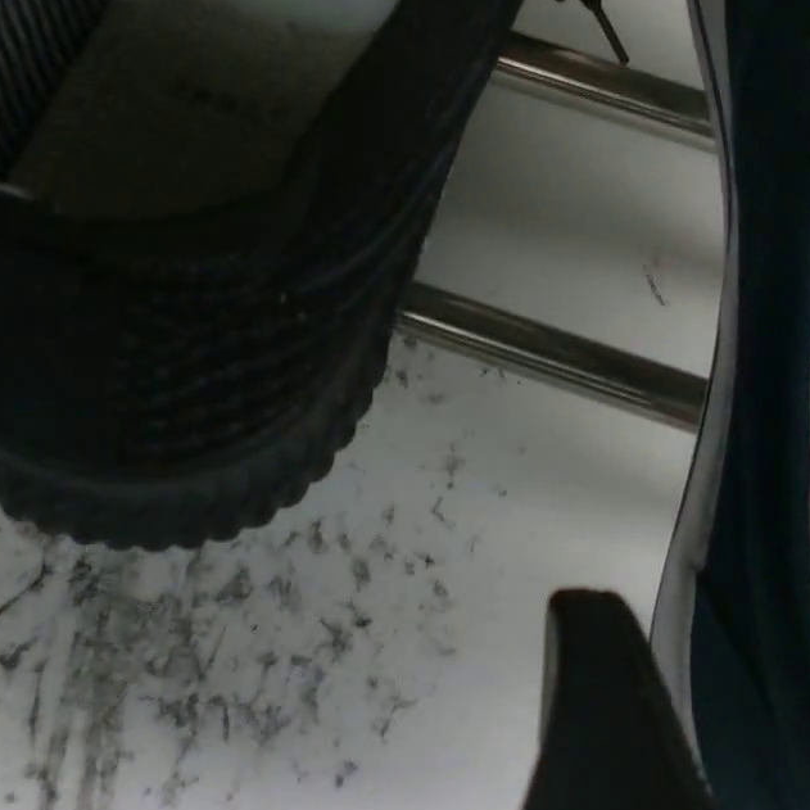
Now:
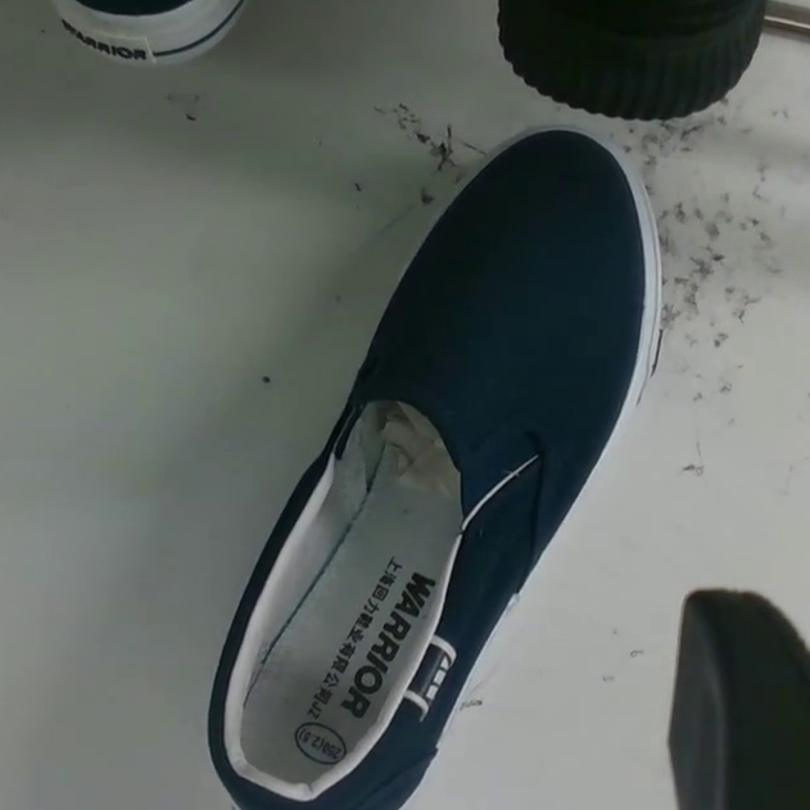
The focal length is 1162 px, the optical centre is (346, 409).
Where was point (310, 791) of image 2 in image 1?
out of view
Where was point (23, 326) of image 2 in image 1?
out of view
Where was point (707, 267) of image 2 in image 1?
[345, 639]
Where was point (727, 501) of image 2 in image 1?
out of view
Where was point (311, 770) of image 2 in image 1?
out of view
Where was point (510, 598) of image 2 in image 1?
out of view
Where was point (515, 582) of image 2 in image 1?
out of view
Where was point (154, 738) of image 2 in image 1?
out of view
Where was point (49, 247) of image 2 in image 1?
out of view
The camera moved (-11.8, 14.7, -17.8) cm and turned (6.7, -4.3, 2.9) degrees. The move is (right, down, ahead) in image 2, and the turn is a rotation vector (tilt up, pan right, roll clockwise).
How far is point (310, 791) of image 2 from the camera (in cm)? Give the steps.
In image 1: out of view, so can't triangulate
Depth ≈ 31.8 cm
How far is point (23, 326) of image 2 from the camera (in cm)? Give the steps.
In image 1: out of view, so can't triangulate
Depth ≈ 46.3 cm
